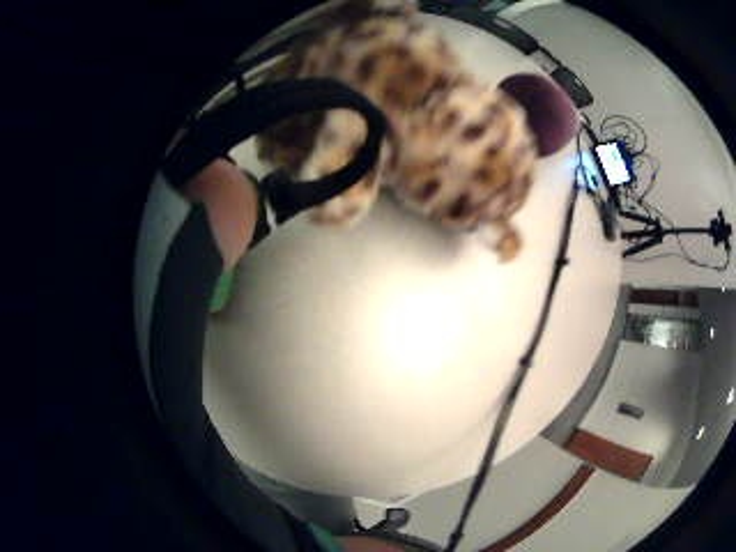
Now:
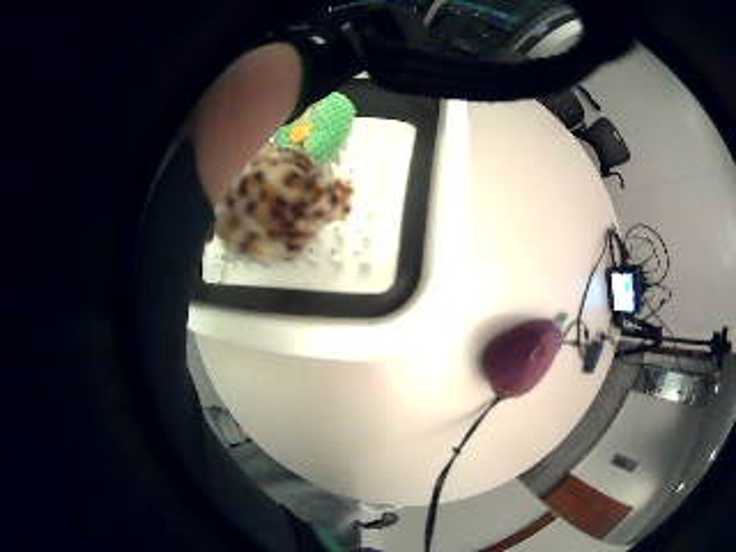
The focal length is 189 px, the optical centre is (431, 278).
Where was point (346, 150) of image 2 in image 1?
out of view
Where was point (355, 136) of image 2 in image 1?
out of view
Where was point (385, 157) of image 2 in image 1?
out of view
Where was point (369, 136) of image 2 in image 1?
out of view
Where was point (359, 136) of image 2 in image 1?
out of view
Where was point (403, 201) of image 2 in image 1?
out of view
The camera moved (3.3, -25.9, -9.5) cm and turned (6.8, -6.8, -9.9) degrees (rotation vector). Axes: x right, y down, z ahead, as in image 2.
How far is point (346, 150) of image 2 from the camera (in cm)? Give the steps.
Same point in image 1: out of view, so can't triangulate
Depth by eye ≈ 16.3 cm
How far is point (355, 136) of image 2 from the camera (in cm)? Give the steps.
Same point in image 1: out of view, so can't triangulate
Depth by eye ≈ 16.5 cm
